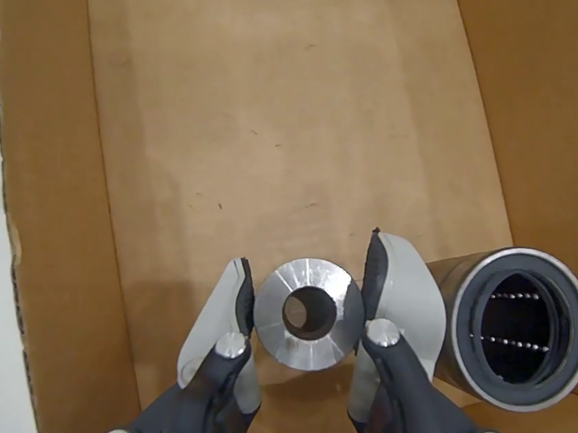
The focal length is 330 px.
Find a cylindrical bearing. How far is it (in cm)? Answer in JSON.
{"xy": [519, 340], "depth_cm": 11.5}
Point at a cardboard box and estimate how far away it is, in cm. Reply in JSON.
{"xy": [267, 87], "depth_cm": 16.6}
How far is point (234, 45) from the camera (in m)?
0.166
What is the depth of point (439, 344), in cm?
9.7
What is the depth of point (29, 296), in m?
0.091
